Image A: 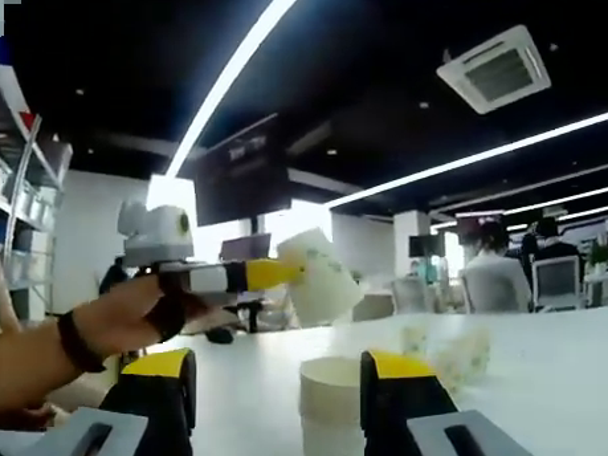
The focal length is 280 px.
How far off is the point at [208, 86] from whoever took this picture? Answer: Around 2.70 metres
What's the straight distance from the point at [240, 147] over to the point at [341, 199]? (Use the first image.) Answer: Around 4.76 metres
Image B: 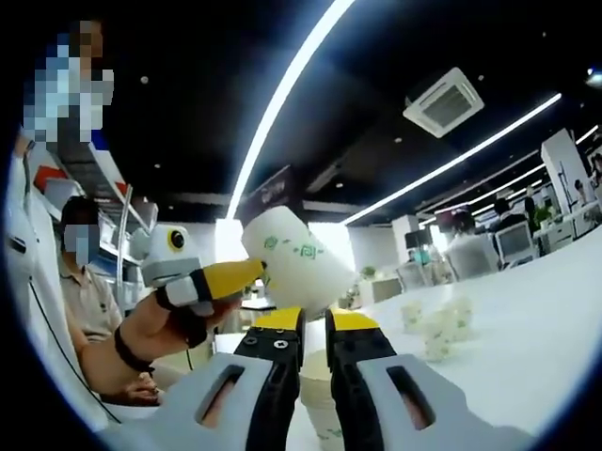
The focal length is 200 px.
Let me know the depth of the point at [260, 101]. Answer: Around 2.05 metres
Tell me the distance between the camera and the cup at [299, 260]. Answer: Around 0.14 metres
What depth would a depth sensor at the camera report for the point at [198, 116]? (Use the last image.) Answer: Around 2.03 metres
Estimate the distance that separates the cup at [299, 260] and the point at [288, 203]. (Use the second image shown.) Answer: Around 0.92 metres
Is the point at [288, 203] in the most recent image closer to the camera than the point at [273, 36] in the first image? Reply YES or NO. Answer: YES
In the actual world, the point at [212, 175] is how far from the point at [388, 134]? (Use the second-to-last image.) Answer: Around 3.04 metres
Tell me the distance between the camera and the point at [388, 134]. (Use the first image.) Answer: Around 3.63 metres
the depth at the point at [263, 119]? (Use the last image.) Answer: Around 2.01 metres
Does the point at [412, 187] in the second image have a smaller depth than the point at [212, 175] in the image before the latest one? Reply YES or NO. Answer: NO
